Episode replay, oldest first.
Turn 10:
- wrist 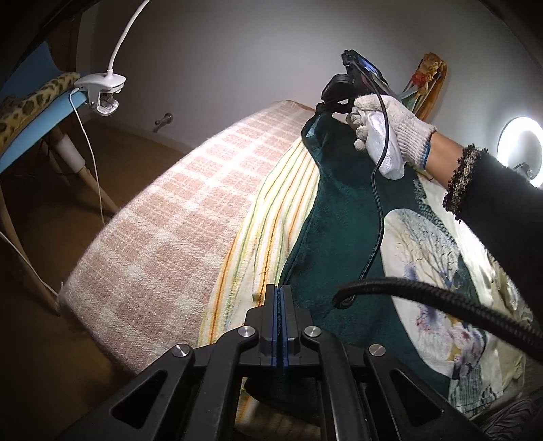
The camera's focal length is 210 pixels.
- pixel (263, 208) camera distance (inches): 7.7
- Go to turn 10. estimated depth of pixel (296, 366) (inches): 2.5
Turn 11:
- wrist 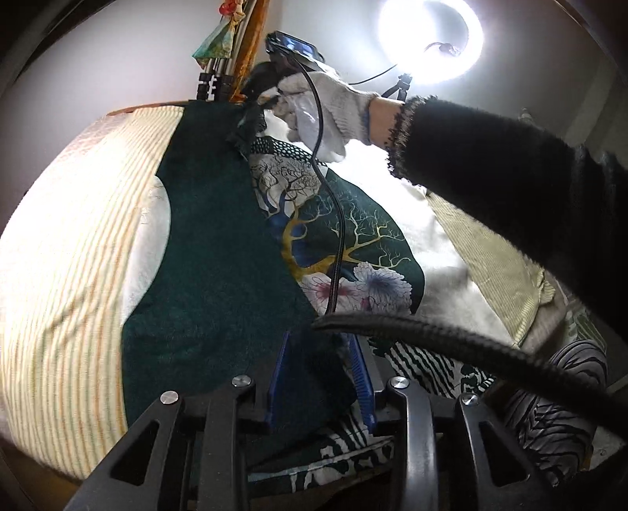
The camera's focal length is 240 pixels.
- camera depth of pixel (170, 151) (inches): 9.2
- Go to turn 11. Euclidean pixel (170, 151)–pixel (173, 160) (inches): 1.0
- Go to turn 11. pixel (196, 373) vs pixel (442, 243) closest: pixel (196, 373)
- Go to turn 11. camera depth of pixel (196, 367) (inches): 4.7
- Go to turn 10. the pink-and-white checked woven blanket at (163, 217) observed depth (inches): 6.3
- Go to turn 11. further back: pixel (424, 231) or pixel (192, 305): pixel (424, 231)
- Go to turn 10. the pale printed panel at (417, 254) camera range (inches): 8.9
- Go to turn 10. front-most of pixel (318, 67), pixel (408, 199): pixel (408, 199)
